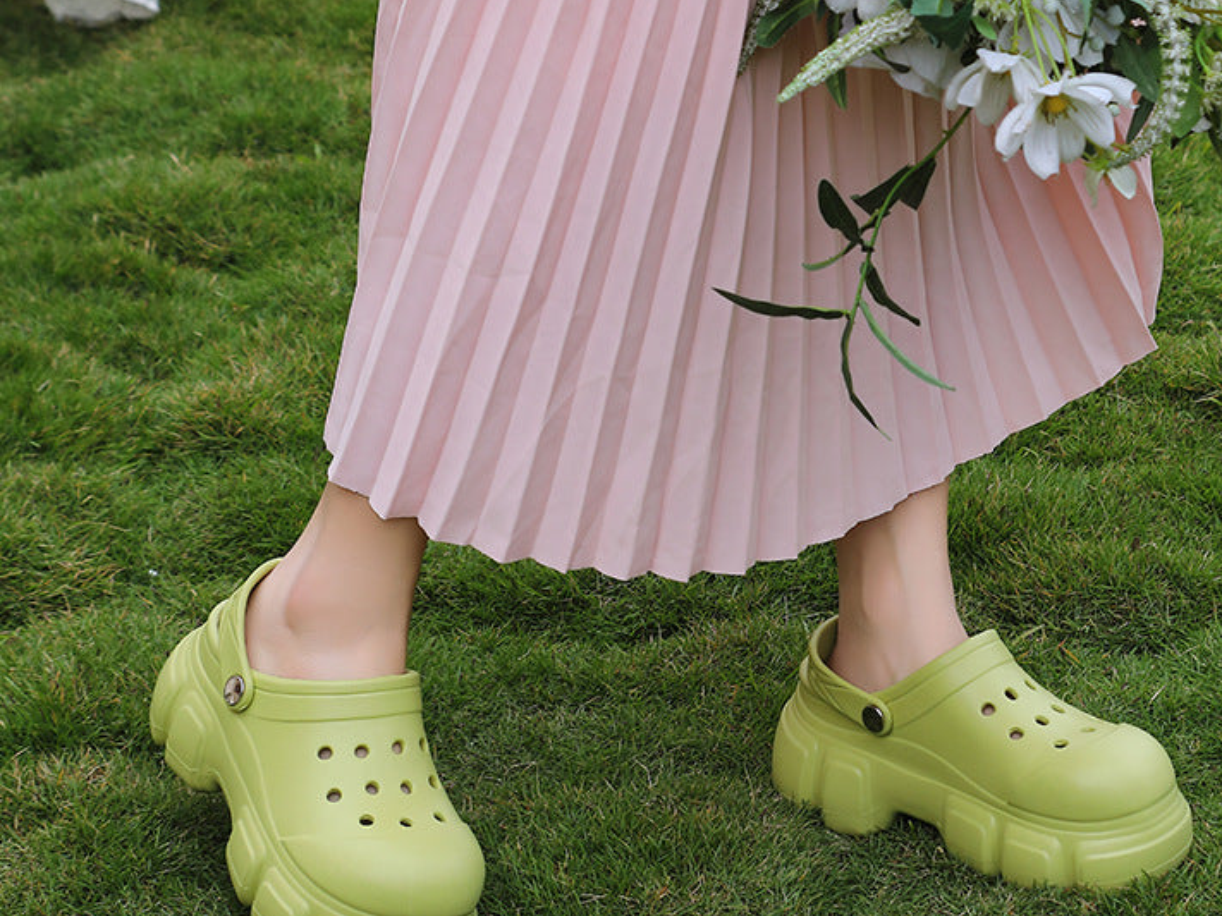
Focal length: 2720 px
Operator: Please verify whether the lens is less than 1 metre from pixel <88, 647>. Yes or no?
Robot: No.
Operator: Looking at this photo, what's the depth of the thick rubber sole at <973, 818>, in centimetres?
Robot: Close to 161.9 centimetres.
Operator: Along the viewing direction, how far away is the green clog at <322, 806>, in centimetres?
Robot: Maybe 154.4 centimetres.
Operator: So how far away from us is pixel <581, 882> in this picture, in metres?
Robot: Approximately 1.608 metres.
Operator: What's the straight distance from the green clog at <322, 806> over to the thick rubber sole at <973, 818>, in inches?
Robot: Just about 15.2 inches.
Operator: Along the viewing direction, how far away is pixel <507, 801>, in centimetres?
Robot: Somewhere near 168.4 centimetres.
